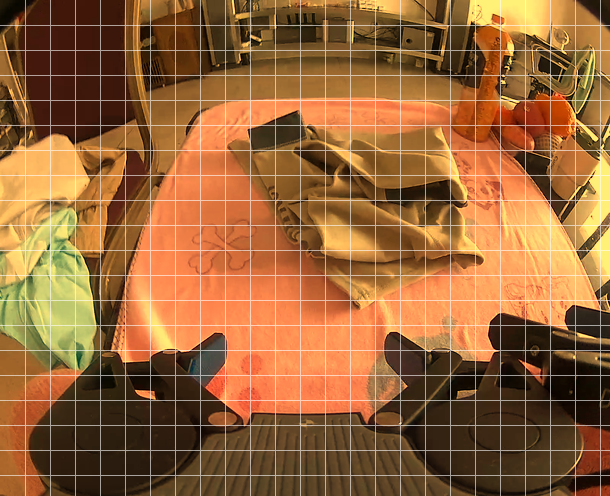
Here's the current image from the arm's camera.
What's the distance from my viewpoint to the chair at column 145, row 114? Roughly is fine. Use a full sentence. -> The camera is separated from the chair at column 145, row 114 by 40 cm.
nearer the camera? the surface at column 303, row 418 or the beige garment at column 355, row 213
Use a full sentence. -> The nearer to the camera, of the surface at column 303, row 418 and the beige garment at column 355, row 213, is the surface at column 303, row 418.
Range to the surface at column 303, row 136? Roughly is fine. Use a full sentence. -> The surface at column 303, row 136 appears at a camera distance of 39 cm.
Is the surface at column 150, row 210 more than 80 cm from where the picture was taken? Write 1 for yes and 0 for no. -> 0
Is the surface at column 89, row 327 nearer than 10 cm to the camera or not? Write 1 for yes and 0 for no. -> 0
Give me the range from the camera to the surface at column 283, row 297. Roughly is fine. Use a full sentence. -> Looking through the camera, the surface at column 283, row 297 is about 30 cm away.
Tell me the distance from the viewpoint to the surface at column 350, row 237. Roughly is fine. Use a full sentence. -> The range from the camera to the surface at column 350, row 237 is 29 cm.
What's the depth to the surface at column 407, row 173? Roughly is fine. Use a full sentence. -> Along the camera's viewing axis, the surface at column 407, row 173 is 30 cm out.
